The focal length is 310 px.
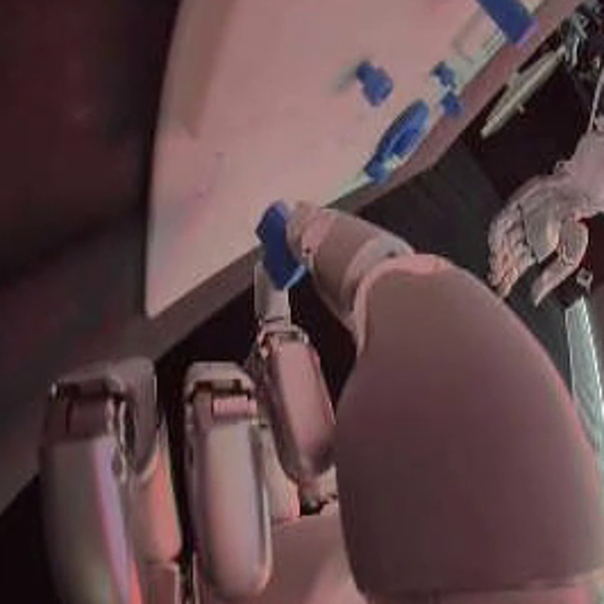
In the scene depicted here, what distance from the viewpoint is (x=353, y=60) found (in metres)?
0.111

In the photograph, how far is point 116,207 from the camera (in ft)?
0.336

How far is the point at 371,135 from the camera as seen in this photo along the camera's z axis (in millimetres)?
237

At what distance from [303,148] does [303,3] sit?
3.89 inches

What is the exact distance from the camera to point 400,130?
246mm

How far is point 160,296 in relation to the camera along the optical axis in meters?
0.168

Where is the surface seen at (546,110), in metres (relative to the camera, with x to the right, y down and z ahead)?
(1.901, -1.314, 1.796)

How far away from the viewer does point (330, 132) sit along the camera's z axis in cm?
18.0

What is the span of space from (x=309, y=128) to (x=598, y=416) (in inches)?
87.06

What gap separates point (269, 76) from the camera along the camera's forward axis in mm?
87

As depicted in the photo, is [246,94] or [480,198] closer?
[246,94]

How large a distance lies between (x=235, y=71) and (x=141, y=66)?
26mm

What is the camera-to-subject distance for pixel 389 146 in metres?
0.261

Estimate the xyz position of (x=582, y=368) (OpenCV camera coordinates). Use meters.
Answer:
(2.071, 0.366, 1.632)

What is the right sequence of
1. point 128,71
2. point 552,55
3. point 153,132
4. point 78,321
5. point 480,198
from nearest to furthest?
point 128,71 < point 153,132 < point 78,321 < point 552,55 < point 480,198

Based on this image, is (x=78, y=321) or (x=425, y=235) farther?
(x=425, y=235)

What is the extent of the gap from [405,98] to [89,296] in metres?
0.240

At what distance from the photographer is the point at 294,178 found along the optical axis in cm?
19.4

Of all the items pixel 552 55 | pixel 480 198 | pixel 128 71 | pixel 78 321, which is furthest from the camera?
pixel 480 198

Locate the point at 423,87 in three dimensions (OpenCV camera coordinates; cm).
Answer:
(9.9, -15.1, 22.8)

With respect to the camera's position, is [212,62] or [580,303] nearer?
[212,62]

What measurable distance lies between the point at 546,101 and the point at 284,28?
285.6 centimetres

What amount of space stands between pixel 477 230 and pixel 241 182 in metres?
1.889
